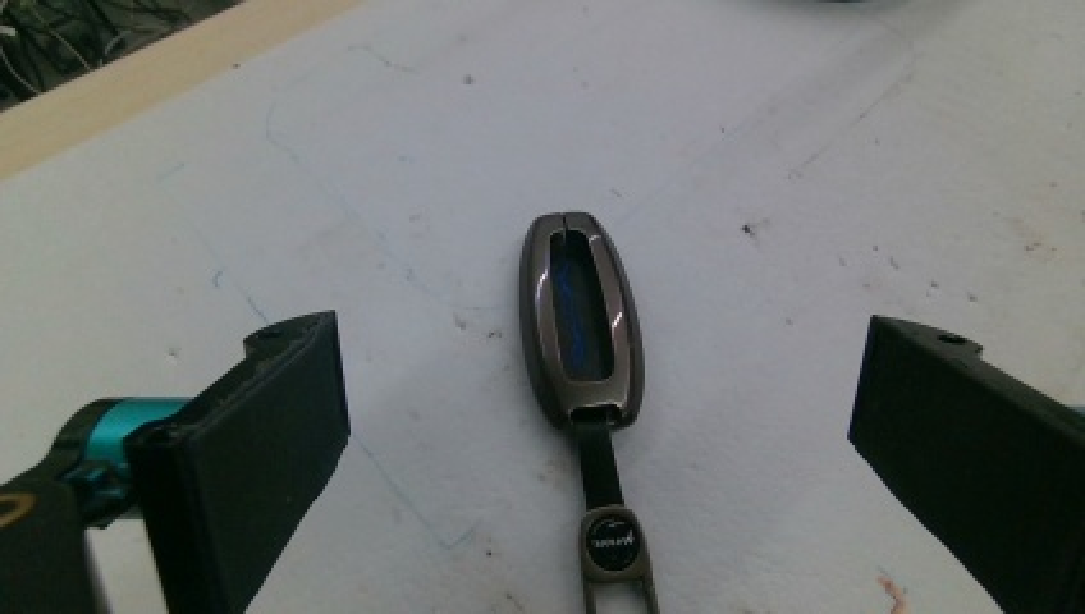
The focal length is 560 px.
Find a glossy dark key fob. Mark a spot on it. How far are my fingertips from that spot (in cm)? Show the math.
Where the fingertips would meet: pixel (590, 343), depth ≈ 11.4 cm
Glossy dark key fob: pixel (577, 313), depth ≈ 20.5 cm
Ahead = object depth - fingertip depth = 20.5 - 11.4 = 9.1 cm
Right of the fingertips ≈ 0.3 cm
Down from the fingertips ≈ -0.5 cm
Distance = √(ahead² + right² + down²) = √(9.1² + 0.3² + (-0.5)²) = 9.1 cm
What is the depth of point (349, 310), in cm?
21.9
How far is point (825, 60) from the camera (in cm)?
28.7
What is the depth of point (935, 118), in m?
0.27
